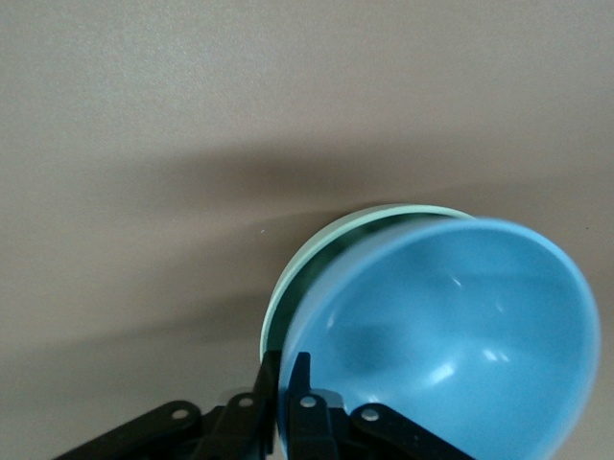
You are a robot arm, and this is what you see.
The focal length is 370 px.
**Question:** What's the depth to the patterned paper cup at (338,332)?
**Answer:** I'd need a view that shows the patterned paper cup, and this one doesn't.

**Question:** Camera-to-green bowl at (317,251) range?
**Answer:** 17 cm.

